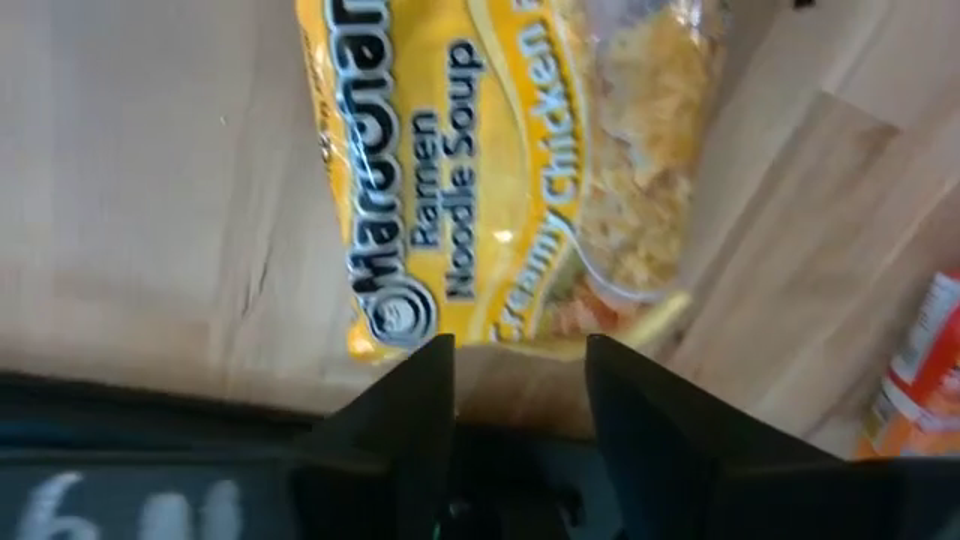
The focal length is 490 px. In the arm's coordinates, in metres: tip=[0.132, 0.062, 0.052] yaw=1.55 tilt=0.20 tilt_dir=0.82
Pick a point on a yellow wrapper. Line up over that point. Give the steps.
Yellow wrapper: at (495, 165)
Spot straight below the gripper: (500, 285)
Offset right in the image ≈ -0.002 m
Offset up in the image ≈ 0.034 m
Image right, in the arm's axes = (cos(yaw), sin(yaw)) = (cos(1.55), sin(1.55)) = (0.021, 1.000)
Image up, in the arm's axes = (-sin(yaw), cos(yaw)) = (-1.000, 0.021)
Move = offset right × image right + offset up × image up = -0.002 × (0.021, 1.000) + 0.034 × (-1.000, 0.021) = (-0.034, -0.001) m
Target = tip + move = (0.132, 0.062) + (-0.034, -0.001) = (0.098, 0.061) m
Length of the move = √((-0.034)² + (-0.001)²) = 0.034 m
Lined up to begin with (within 0.02 m)? 0.034 ≥ 0.02, so no
